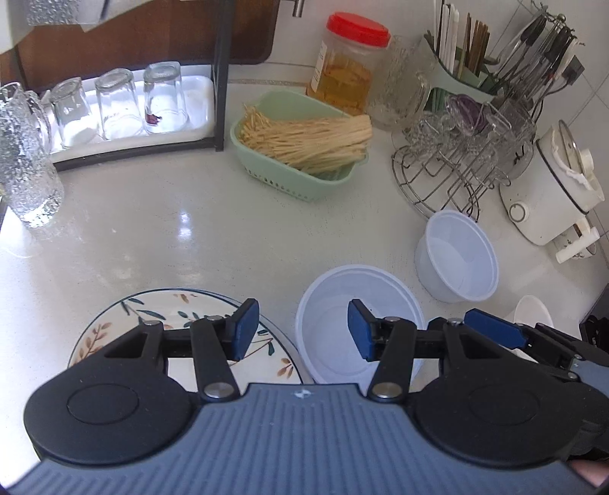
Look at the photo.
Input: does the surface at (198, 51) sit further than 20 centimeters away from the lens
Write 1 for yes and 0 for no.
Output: 1
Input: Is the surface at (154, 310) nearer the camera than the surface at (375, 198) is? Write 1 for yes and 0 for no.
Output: 1
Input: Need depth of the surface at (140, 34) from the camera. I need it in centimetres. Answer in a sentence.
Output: The surface at (140, 34) is at a depth of 23.5 centimeters.
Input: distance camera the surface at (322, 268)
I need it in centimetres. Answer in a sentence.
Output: In camera coordinates, the surface at (322, 268) has a depth of 28.9 centimeters.
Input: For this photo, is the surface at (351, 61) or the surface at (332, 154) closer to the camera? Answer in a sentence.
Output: Measured from the camera, the closer of the surface at (351, 61) and the surface at (332, 154) is the surface at (332, 154).
